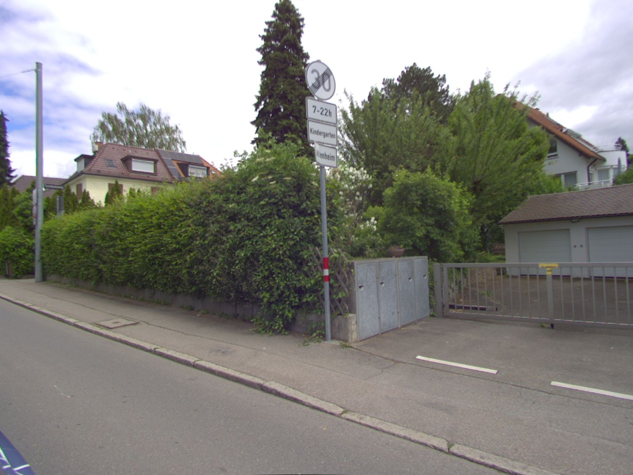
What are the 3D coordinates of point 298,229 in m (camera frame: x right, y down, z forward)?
(-0.29, -0.13, 6.65)

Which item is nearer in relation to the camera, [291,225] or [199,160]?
[291,225]

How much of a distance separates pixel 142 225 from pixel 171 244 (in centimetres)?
133

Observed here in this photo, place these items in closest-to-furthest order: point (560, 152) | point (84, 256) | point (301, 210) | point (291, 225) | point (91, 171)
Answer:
point (291, 225)
point (301, 210)
point (84, 256)
point (560, 152)
point (91, 171)

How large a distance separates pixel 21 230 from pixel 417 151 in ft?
64.0

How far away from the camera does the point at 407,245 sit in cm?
929

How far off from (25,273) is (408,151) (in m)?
19.2

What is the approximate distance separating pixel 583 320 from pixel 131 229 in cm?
1011

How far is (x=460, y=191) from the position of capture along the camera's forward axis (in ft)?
32.0

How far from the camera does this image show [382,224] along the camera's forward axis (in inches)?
389

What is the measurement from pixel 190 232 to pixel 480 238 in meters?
8.62

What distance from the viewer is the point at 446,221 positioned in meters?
9.45

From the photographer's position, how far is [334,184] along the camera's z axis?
23.5 ft

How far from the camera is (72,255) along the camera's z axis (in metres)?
13.2

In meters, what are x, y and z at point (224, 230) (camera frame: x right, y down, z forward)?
(-1.71, -0.13, 7.28)

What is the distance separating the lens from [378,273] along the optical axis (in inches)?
257

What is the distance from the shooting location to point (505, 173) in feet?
52.1

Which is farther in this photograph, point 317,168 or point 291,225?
point 317,168

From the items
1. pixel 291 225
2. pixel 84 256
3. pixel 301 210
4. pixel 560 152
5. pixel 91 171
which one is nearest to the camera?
pixel 291 225

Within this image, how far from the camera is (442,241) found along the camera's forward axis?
392 inches

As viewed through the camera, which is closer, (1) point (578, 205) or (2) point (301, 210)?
(2) point (301, 210)

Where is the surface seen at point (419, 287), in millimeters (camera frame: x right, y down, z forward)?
(2120, 1013, 8211)

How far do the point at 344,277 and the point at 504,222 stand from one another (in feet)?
50.7
